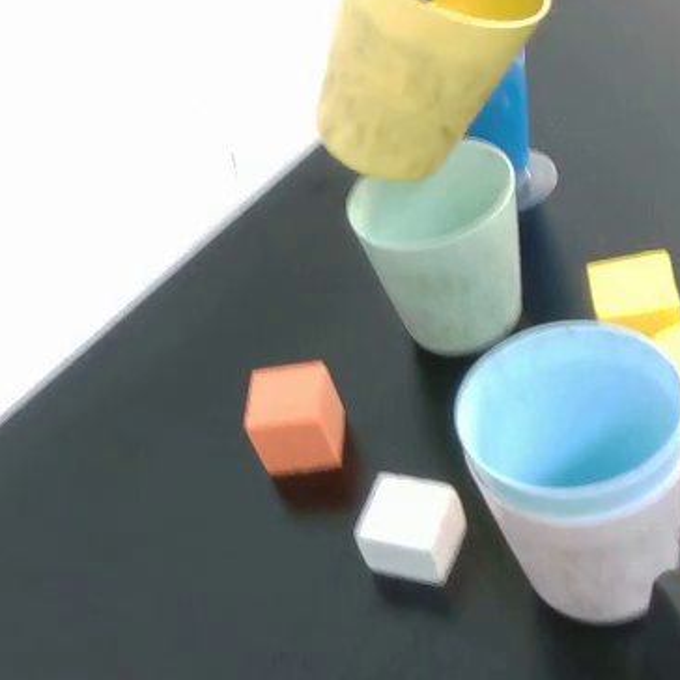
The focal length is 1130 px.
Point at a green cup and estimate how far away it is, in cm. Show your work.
Position in the image: (432, 269)
Edge pixels: (379, 280), (517, 228)
Apparent size = √((517 - 379)² + (280 - 228)²) = 147 px
Physical size ≈ 6.8 cm
Distance = focal length × physical size / apparent size = 1130 × 6.8 / 147 = 52.3 cm
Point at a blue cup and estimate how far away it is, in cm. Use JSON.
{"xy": [572, 413], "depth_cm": 42.6}
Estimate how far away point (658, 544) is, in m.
0.398
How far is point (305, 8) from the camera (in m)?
0.734
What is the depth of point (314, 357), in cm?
60.5
